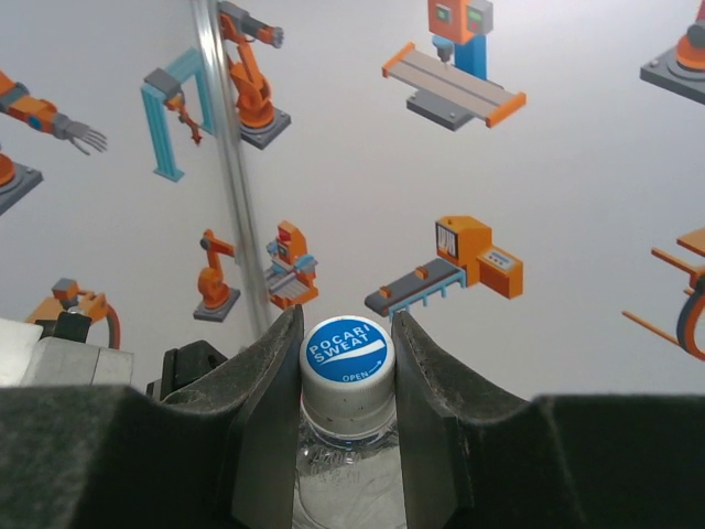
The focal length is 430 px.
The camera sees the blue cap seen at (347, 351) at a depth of 12.8 centimetres.
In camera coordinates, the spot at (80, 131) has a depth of 60.7 centimetres.
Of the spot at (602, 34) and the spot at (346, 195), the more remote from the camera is the spot at (346, 195).
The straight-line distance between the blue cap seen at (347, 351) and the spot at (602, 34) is 60.6 centimetres.
